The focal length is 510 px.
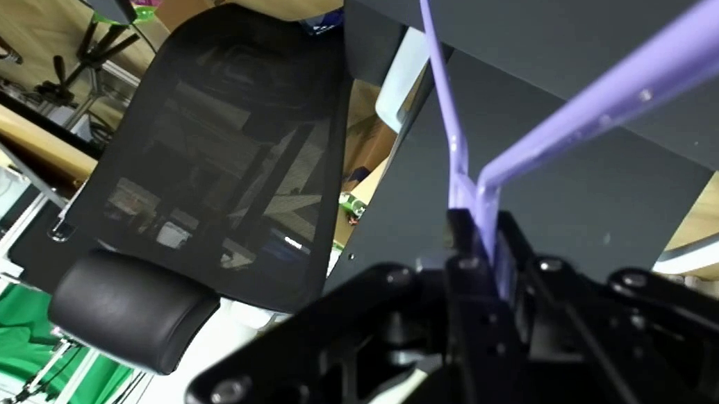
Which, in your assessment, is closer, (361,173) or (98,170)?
(98,170)

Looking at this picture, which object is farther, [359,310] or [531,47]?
[531,47]

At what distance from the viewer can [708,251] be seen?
74.6 cm

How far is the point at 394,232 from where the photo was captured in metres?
0.787

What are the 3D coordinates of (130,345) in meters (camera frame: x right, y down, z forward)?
(-0.333, 0.209, 0.771)

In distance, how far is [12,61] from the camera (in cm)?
322.0

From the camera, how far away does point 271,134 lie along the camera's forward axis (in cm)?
92.1

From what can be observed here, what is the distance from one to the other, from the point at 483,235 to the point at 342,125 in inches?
28.38

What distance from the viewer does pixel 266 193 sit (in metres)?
0.882

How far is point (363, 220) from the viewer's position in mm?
789

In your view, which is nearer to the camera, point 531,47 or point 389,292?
point 389,292

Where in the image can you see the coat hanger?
(620, 96)

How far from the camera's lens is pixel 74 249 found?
8.032 feet

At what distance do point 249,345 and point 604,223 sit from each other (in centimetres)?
77.6

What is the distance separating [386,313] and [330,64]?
2.862 ft

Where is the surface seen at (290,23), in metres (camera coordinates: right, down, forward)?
(-0.140, -0.361, 1.031)

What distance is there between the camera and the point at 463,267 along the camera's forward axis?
126mm

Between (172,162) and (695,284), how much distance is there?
6.782 ft
